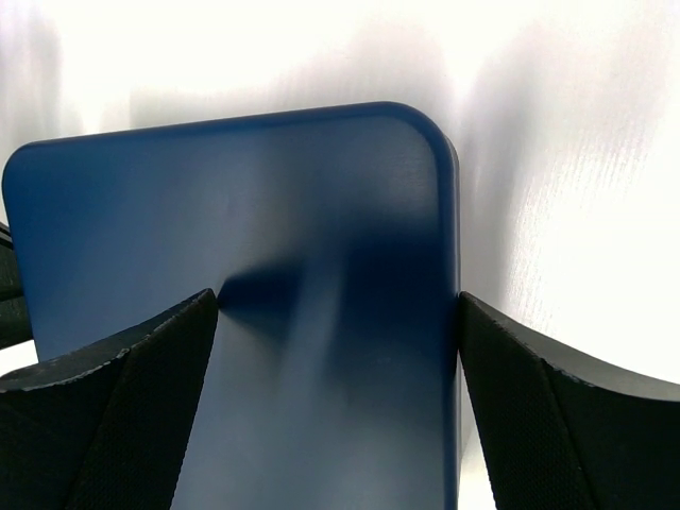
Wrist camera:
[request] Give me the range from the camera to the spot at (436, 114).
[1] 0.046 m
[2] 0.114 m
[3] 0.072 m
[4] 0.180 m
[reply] [4]
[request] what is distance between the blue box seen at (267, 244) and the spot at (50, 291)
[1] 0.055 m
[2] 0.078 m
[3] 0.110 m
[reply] [3]
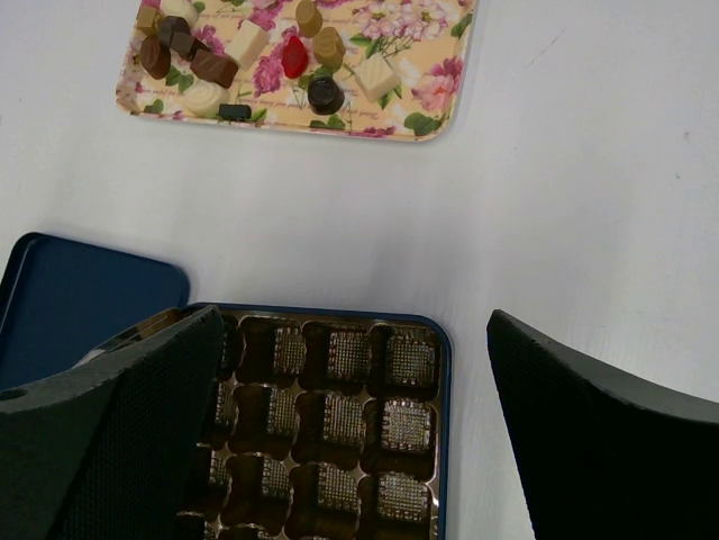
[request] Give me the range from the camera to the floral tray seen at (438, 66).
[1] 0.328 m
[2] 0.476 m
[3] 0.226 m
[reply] [1]
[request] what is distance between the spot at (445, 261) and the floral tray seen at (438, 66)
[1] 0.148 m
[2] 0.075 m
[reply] [1]
